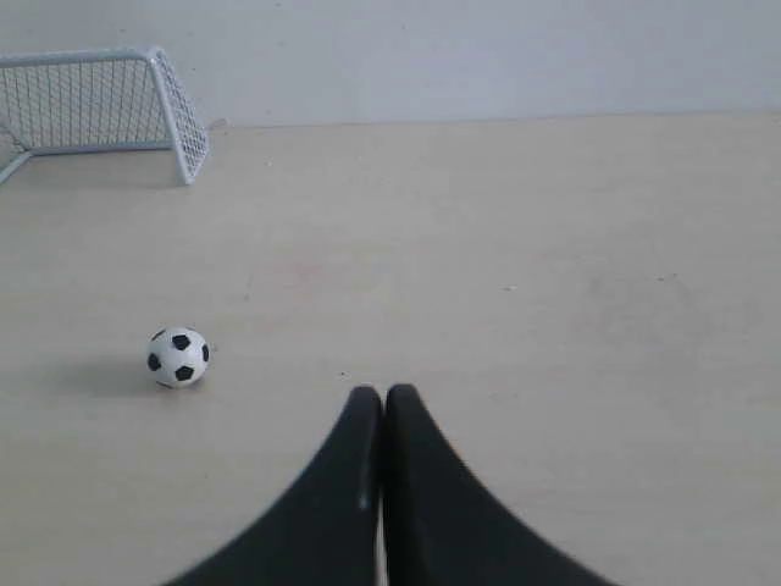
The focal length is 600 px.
So is the soccer ball seen at 177,350 left of the fingers, or right of them?
Answer:
Left
Distance the end effector must still advance to draw even with the soccer ball seen at 177,350?
Answer:
20.6 centimeters
